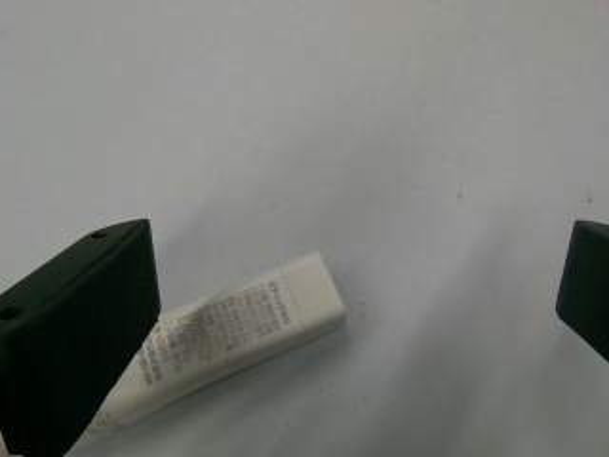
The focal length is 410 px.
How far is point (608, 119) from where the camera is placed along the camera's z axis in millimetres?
141

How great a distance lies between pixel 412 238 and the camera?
133mm

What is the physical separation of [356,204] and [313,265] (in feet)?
0.12

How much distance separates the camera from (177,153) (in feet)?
0.50

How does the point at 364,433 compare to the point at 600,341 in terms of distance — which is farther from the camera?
the point at 364,433

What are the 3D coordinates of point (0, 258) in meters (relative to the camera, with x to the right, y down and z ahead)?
(-0.103, 0.010, 0.145)

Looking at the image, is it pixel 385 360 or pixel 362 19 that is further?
pixel 362 19

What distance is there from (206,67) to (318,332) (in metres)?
0.12

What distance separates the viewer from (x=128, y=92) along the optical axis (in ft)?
0.54

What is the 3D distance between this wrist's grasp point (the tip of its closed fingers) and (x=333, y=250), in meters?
0.03

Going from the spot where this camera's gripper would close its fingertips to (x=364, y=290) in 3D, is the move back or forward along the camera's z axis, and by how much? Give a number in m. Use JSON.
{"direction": "forward", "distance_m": 0.018}

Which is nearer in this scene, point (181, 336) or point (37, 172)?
point (181, 336)

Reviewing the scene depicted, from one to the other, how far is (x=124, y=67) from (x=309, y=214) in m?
0.10

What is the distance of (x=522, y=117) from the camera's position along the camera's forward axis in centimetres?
14.4

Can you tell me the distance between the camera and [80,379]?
0.07 meters

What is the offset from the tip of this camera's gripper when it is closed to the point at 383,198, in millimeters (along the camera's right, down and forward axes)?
(11, -12, 28)

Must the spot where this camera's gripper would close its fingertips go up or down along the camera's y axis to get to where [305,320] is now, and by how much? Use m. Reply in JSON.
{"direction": "down", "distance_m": 0.022}

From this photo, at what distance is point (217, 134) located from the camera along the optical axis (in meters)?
0.15

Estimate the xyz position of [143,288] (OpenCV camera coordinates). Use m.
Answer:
(-0.033, 0.012, 0.087)

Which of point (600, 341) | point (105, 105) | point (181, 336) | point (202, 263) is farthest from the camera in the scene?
point (105, 105)

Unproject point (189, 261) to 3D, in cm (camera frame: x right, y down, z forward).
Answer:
(-3.8, 1.1, 13.8)

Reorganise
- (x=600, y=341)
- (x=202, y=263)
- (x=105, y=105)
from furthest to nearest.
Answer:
1. (x=105, y=105)
2. (x=202, y=263)
3. (x=600, y=341)

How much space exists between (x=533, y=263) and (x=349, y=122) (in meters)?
0.08

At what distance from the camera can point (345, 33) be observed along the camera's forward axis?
0.543ft

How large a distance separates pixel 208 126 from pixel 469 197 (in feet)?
0.32

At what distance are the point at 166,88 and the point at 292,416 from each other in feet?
0.42

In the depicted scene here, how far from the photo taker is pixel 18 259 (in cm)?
14.4
